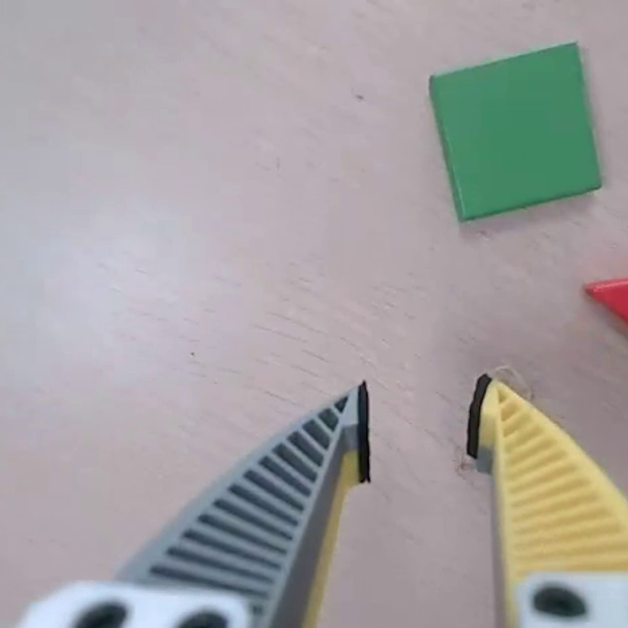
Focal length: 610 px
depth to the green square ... 15.0 centimeters
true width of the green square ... 3.7 centimeters
